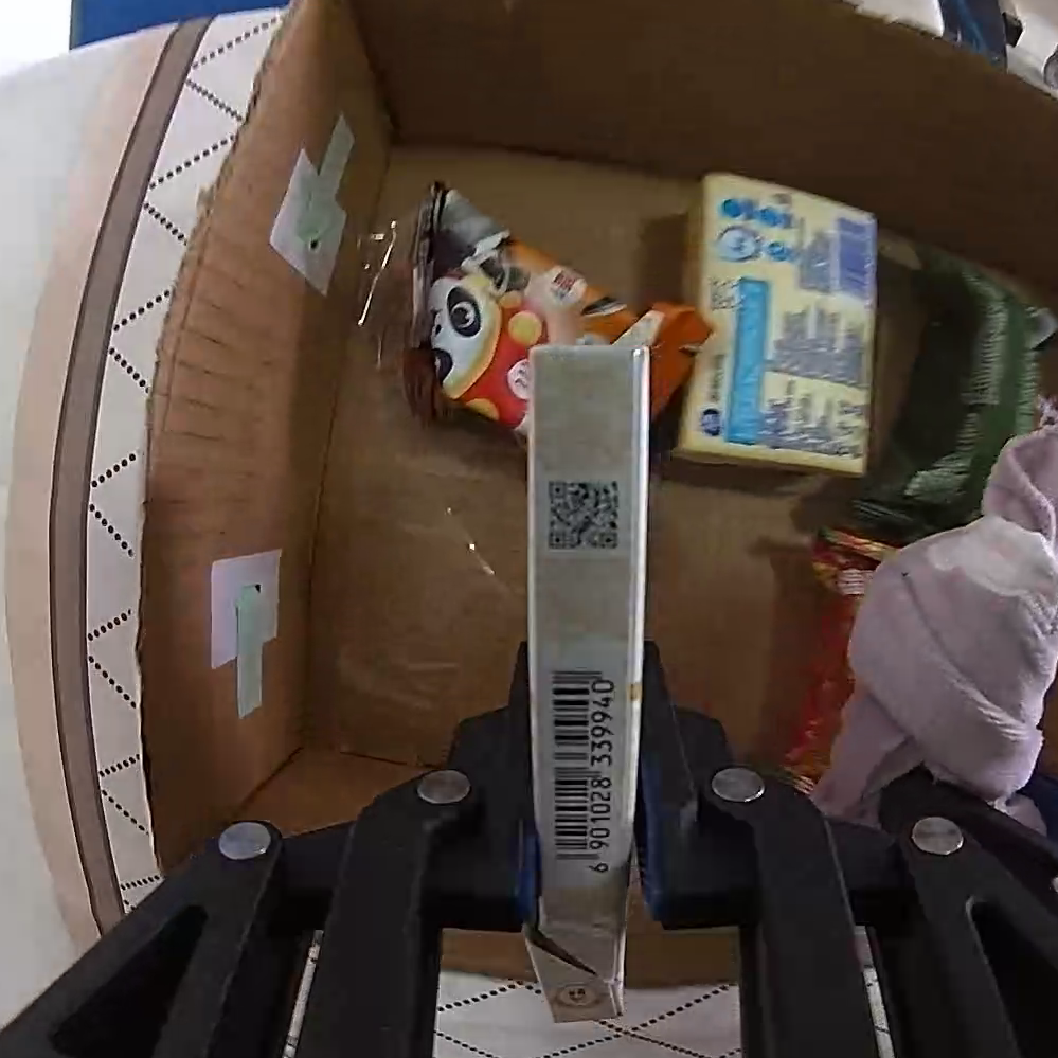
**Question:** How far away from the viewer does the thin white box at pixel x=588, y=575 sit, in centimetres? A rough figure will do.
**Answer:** Around 7 centimetres.

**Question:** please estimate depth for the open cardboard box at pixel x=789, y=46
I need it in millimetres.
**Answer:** I'd say 146 millimetres.

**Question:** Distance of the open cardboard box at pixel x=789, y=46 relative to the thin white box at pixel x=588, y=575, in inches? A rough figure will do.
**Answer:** Approximately 6 inches.

